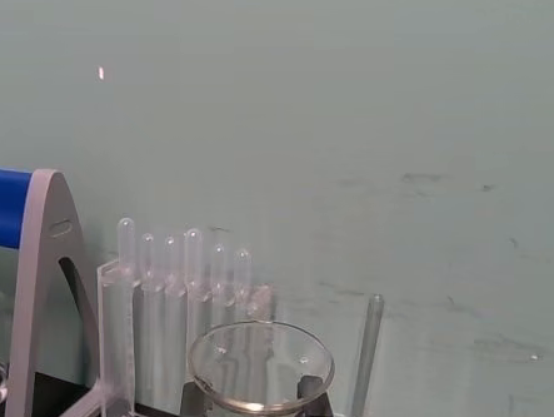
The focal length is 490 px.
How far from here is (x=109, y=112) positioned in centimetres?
48.1

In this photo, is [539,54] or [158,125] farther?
[158,125]

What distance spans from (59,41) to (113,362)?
0.32m

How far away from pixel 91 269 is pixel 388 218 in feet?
0.94

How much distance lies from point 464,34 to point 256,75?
16.1 cm

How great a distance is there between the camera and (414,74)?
391 mm

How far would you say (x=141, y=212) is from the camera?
1.618 feet

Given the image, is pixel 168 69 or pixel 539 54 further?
pixel 168 69

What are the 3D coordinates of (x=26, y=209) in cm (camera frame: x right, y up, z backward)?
(-21.4, -0.1, -40.4)

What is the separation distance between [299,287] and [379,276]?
0.239ft

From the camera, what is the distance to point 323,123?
0.42 meters

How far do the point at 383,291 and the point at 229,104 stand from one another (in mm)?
211

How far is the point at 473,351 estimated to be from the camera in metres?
0.42

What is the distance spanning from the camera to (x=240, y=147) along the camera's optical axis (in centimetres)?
44.5

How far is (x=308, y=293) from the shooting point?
452mm

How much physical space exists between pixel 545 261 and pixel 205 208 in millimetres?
285

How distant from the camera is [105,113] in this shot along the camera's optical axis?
1.585 ft

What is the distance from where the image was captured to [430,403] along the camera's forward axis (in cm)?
43.5

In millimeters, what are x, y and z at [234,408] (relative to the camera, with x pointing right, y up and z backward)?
(-12, -58, -137)

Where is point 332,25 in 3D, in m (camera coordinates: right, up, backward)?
(0.042, 0.143, -0.402)
